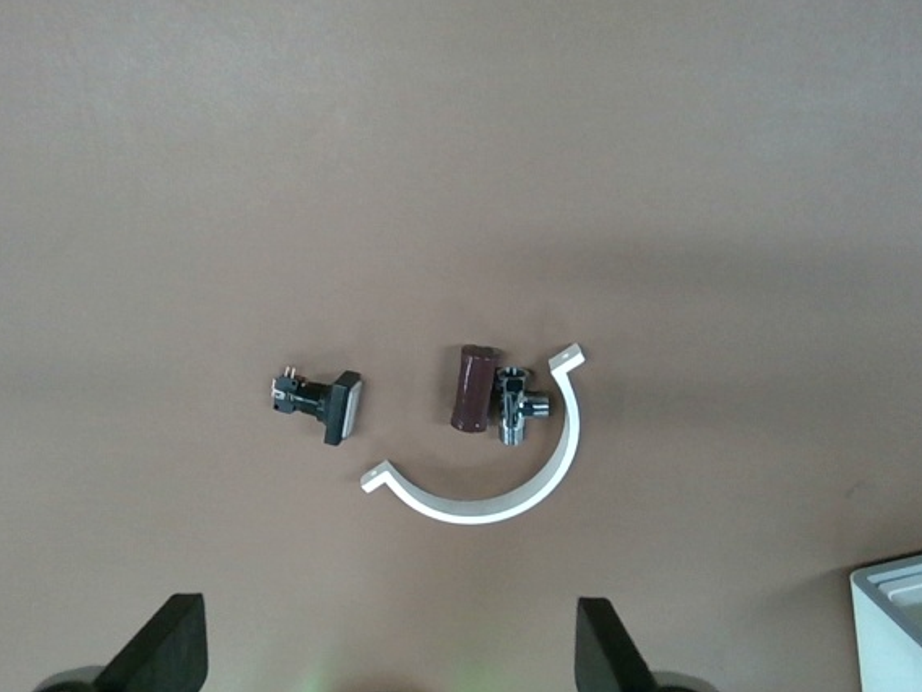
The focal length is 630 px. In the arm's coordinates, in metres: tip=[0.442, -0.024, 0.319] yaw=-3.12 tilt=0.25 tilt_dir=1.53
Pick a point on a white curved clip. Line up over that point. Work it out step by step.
White curved clip: pixel (492, 509)
Going straight down, the gripper lands at: (422, 333)
Offset right in the image ≈ 0.055 m
Offset up in the image ≈ -0.142 m
Image right, in the arm's axes = (cos(yaw), sin(yaw)) = (cos(-3.12), sin(-3.12)) = (-1.000, -0.022)
Image up, in the arm's axes = (-sin(yaw), cos(yaw)) = (0.022, -1.000)
Move = offset right × image right + offset up × image up = 0.055 × (-1.000, -0.022) + (-0.142) × (0.022, -1.000) = (-0.058, 0.141) m
Target = tip + move = (0.442, -0.024) + (-0.058, 0.141) = (0.384, 0.117) m
Length of the move = √((-0.058)² + 0.141²) = 0.152 m
Lined up to begin with (within 0.02 m)? 0.152 ≥ 0.02, so no
